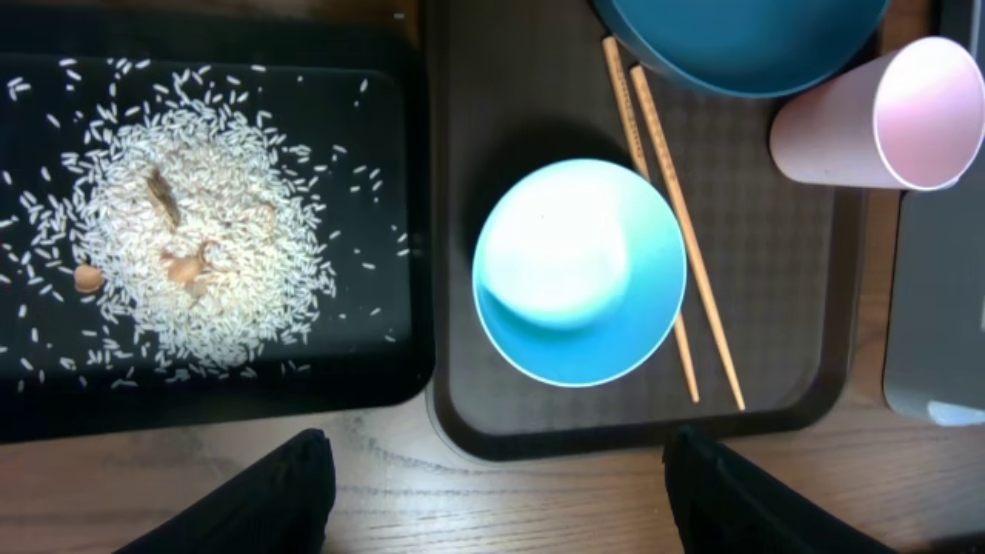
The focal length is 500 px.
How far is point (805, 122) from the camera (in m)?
0.298
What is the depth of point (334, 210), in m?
0.276
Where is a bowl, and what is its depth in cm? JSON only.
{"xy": [579, 263], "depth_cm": 30.9}
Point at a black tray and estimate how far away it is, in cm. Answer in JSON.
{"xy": [371, 371], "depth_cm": 28.9}
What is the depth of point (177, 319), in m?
0.262
